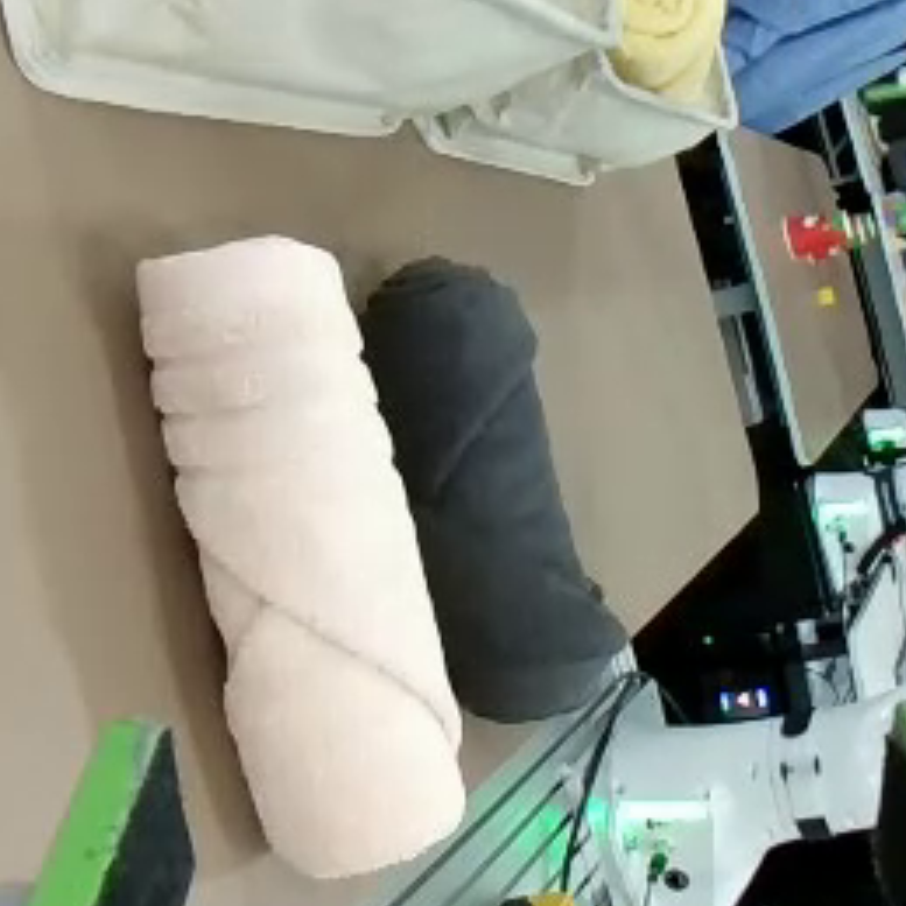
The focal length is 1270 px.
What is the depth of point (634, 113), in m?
0.735
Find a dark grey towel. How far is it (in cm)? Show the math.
Pixel: (529, 634)
Edges: (433, 262), (552, 711)
Apparent size = √((552 - 433)² + (711 - 262)²) = 465 px
Real size ≈ 20.5 cm
Distance from the camera = focal length × real size / apparent size = 1270 × 20.5 / 465 = 56.0 cm
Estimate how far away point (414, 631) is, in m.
0.422
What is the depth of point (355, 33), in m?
0.449
